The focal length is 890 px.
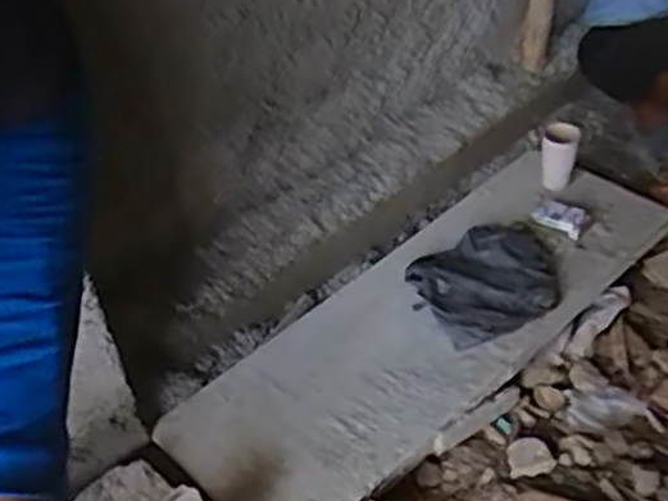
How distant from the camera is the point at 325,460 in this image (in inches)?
52.59

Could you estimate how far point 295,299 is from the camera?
1.663 meters

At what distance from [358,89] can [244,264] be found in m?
0.411

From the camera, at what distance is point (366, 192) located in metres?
1.721

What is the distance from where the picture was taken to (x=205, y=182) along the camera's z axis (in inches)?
61.28

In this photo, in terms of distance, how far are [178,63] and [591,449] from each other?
91.0cm

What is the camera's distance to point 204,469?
4.490 ft

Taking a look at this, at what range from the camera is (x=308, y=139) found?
5.487 feet

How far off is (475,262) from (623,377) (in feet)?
1.061

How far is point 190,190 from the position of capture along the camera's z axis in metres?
1.543

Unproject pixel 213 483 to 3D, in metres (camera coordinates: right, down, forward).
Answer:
(-0.182, 0.353, 1.348)

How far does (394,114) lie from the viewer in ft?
5.854

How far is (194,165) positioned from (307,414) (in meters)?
0.462

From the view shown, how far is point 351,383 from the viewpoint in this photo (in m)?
1.474

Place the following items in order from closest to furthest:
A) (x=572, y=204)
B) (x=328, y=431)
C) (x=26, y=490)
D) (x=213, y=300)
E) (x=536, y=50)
1. (x=26, y=490)
2. (x=328, y=431)
3. (x=213, y=300)
4. (x=572, y=204)
5. (x=536, y=50)

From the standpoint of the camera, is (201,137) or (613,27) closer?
(201,137)

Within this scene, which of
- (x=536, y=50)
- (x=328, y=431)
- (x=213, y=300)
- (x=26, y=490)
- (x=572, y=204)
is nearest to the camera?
(x=26, y=490)

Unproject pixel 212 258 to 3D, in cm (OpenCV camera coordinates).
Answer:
(-21.8, 1.4, 159.0)

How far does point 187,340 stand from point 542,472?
2.060 feet

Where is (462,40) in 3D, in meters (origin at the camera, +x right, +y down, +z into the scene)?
(0.261, -0.428, 1.823)

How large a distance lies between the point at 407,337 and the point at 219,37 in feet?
1.929

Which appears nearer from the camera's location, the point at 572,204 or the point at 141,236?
the point at 141,236

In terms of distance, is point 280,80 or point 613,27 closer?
point 280,80
